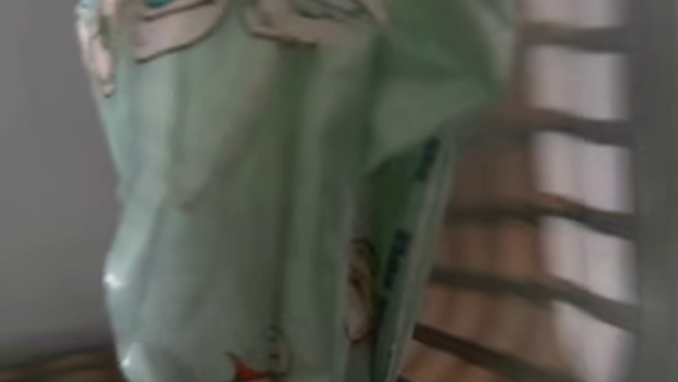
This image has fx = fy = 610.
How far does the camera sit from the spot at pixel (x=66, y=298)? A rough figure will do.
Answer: ~330 millimetres
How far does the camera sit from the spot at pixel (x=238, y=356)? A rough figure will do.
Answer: ~64 millimetres
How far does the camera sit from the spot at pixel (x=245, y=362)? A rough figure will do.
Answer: ~64 millimetres
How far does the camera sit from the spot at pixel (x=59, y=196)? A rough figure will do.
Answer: ~330 millimetres
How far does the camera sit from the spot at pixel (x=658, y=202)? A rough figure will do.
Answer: ~257 millimetres
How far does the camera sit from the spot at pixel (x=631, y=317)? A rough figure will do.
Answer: ~257 millimetres
